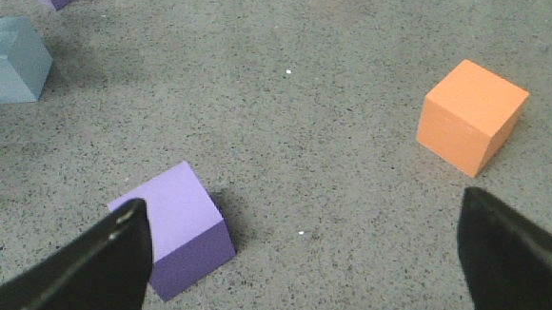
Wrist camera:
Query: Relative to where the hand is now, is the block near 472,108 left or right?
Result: Right
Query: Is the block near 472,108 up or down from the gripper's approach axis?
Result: Down
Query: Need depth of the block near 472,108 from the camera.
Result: 14.6 in
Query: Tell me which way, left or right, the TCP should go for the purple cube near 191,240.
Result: Left
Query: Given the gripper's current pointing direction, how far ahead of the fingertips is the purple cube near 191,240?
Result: 6.3 in
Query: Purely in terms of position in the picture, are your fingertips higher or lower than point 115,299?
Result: Higher
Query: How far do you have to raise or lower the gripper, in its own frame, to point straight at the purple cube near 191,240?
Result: 4.9 in down
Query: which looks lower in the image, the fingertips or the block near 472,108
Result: The fingertips
